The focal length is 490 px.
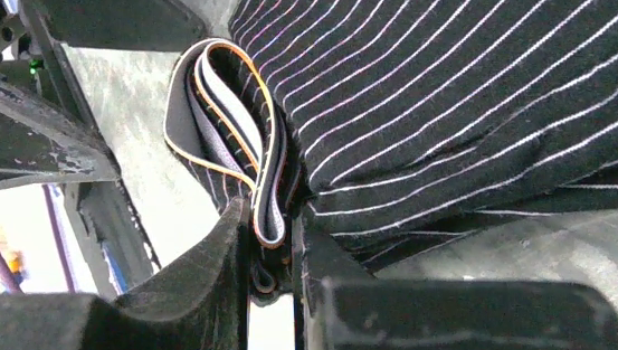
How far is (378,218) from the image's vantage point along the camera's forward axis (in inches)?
4.20

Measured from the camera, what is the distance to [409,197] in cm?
10.1

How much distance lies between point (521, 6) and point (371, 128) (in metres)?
0.039

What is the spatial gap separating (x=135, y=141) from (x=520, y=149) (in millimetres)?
235

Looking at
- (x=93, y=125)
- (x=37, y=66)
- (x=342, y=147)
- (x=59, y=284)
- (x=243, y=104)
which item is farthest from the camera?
(x=59, y=284)

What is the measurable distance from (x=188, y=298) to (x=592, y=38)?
78mm

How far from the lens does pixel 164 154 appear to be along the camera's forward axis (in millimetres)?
246

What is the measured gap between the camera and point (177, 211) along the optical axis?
9.67 inches

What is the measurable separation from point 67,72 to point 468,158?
1.143ft

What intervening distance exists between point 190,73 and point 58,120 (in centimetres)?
3.9

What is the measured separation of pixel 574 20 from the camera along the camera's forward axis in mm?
81

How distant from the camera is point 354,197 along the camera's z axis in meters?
0.111

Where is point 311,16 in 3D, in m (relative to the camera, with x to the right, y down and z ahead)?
(0.001, -0.044, 0.132)

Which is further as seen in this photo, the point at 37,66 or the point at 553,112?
the point at 37,66

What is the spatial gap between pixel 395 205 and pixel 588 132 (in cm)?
3.9

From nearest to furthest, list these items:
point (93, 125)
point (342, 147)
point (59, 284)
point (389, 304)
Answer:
point (389, 304), point (342, 147), point (93, 125), point (59, 284)

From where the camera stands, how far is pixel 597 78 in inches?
3.08

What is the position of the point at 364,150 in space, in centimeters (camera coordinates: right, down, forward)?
(1.2, -0.6, 10.9)

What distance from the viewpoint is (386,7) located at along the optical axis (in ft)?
0.366

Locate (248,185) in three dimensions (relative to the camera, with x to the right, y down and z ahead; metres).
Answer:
(-0.017, 0.003, 0.138)

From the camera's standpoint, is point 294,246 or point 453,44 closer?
point 453,44

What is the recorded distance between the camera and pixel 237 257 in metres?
0.109

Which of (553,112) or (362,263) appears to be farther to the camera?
(362,263)
